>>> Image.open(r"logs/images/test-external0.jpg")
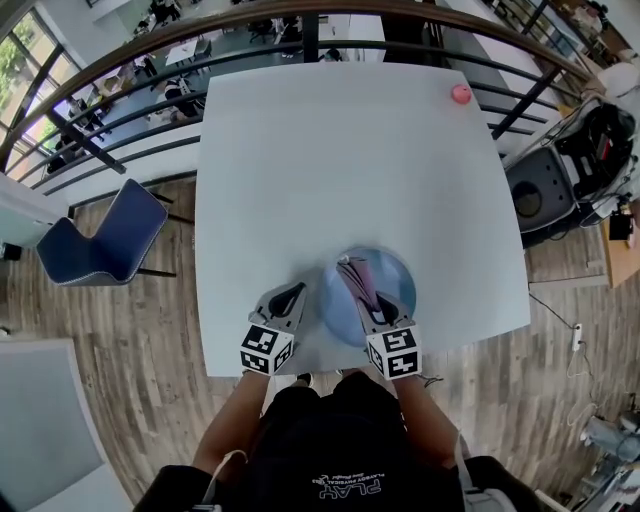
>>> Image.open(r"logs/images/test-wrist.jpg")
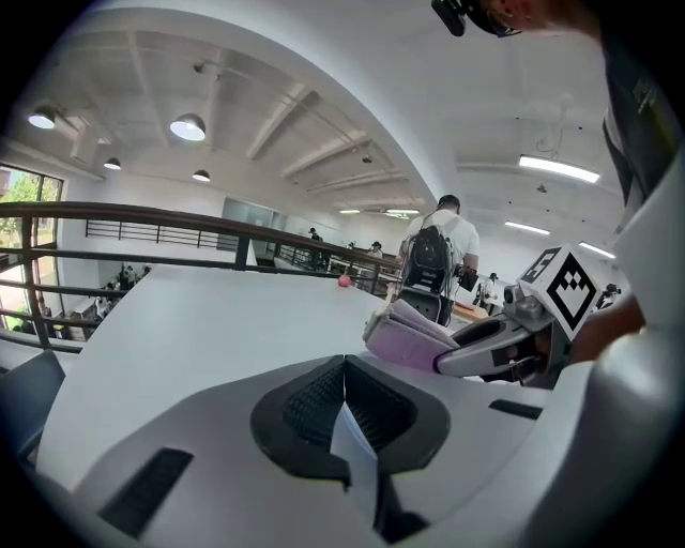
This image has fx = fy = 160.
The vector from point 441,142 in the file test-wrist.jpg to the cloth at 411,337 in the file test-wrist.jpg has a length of 3.46 meters.
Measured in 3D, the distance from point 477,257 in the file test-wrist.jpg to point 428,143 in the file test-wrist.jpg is 2.00 meters.
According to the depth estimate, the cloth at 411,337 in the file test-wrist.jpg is 0.17 meters from the camera.
